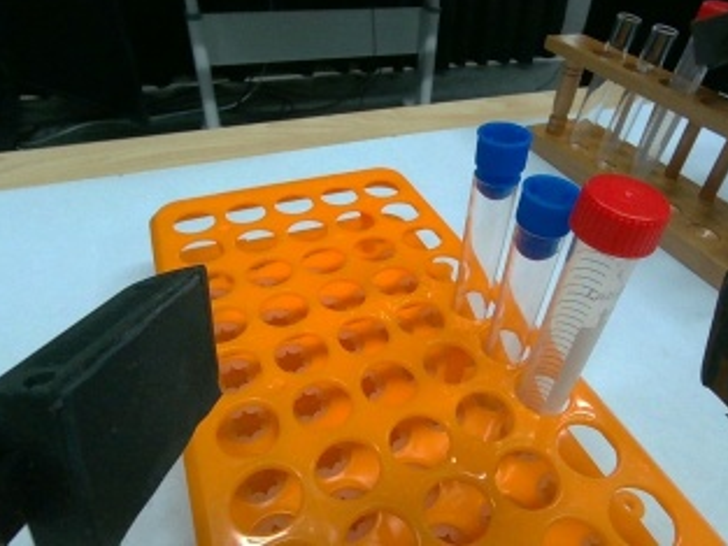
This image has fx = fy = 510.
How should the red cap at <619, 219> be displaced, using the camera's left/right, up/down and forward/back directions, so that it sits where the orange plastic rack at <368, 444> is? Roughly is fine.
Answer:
left by 6 centimeters, then down by 6 centimeters, then forward by 3 centimeters
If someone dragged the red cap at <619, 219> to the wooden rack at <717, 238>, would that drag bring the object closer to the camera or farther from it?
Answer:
farther
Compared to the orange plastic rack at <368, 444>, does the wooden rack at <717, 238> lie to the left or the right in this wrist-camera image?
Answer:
right
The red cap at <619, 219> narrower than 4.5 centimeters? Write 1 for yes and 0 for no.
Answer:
1
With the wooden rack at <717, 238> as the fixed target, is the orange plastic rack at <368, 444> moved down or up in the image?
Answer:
up
